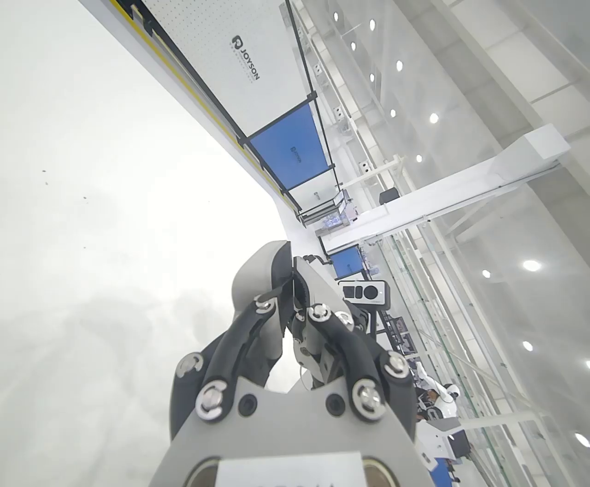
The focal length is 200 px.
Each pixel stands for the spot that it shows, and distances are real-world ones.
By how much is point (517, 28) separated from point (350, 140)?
8.672 ft

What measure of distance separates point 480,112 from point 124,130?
440.1 cm

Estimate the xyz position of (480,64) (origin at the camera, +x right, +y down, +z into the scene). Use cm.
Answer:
(258.2, -254.1, 279.5)

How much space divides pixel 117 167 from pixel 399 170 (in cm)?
483.8

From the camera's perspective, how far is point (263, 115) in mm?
1872

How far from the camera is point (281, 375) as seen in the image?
1.201 ft

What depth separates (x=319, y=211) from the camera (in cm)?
318.9

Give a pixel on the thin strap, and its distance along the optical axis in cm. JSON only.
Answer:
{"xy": [279, 291], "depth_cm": 10.1}

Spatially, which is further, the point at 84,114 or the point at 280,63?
the point at 280,63

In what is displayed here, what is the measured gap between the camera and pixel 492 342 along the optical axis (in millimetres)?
3709

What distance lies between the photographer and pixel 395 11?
3.549 m

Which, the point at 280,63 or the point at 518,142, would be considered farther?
the point at 518,142

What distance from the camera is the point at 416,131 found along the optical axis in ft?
12.759

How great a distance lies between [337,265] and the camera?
3.483 meters

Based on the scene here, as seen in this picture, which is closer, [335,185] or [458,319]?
[335,185]

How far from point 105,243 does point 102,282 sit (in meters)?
0.037

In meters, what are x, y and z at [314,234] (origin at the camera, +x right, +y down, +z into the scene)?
(0.436, -0.288, 3.682)

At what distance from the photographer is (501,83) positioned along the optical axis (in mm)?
2586
